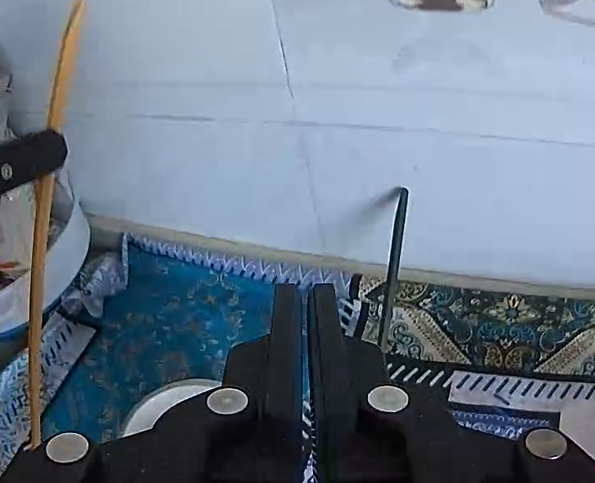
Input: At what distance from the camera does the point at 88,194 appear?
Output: 49.9 centimeters
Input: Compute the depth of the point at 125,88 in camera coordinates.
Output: 37.2 centimeters
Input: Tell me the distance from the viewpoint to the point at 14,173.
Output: 16.0 centimeters
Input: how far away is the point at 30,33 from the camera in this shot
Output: 36.6 centimeters
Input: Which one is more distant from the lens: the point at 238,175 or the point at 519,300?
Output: The point at 238,175
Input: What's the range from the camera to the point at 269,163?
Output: 37.3 centimeters
